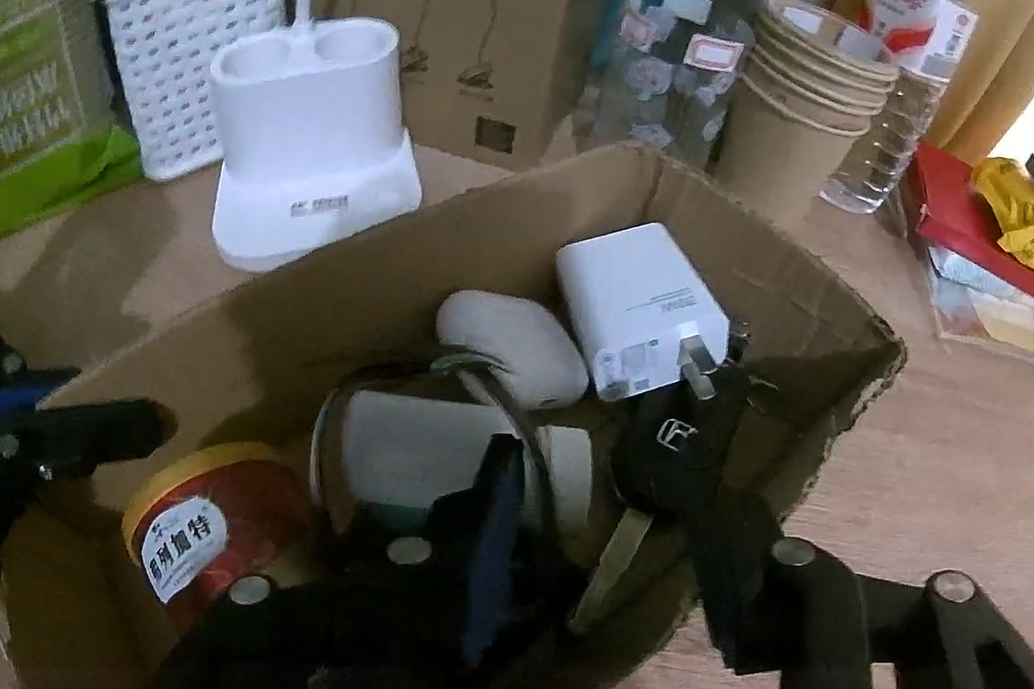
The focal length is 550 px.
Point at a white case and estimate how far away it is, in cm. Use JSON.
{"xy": [509, 336], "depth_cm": 16.9}
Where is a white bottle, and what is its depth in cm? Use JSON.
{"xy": [430, 442], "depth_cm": 13.4}
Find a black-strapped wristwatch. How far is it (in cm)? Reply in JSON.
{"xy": [394, 398], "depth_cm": 14.3}
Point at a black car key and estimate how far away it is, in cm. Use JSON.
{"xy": [677, 442], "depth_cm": 17.3}
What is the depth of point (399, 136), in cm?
25.5
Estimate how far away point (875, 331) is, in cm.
16.3
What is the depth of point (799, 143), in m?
0.234
